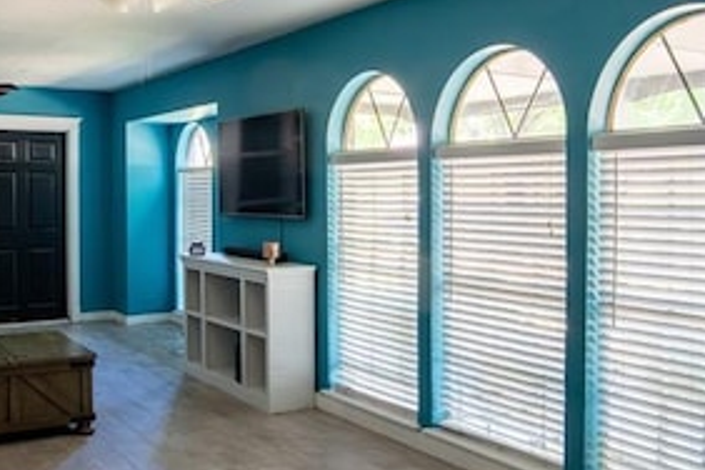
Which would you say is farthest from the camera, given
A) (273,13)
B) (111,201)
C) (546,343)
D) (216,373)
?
(111,201)

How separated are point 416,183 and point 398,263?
1.63 feet

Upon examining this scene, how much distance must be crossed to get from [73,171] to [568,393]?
20.9ft

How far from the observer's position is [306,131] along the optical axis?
5.50 m

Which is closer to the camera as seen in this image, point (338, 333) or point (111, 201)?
point (338, 333)

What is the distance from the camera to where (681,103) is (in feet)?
11.1

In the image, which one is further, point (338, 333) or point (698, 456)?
point (338, 333)

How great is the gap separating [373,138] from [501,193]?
1.25 m

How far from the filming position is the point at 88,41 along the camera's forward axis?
5.76 metres

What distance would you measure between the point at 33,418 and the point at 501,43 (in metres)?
3.32

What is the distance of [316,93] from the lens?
542cm

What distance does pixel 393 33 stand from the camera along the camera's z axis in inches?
186

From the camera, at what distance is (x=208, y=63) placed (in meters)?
6.76

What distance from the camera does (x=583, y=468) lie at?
3.68 m

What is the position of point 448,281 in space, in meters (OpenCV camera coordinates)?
(0.52, 0.25, 4.49)

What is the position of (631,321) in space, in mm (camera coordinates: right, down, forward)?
(1174, 359, 3533)

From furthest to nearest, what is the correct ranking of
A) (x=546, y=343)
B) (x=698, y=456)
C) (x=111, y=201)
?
(x=111, y=201)
(x=546, y=343)
(x=698, y=456)

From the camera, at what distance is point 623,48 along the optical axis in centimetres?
348

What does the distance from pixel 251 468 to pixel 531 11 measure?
2658 mm

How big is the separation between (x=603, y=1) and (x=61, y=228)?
262 inches

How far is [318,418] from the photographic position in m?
5.17

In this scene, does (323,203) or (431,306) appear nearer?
(431,306)

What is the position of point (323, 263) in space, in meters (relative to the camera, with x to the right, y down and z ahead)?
(-0.20, 0.18, 5.37)
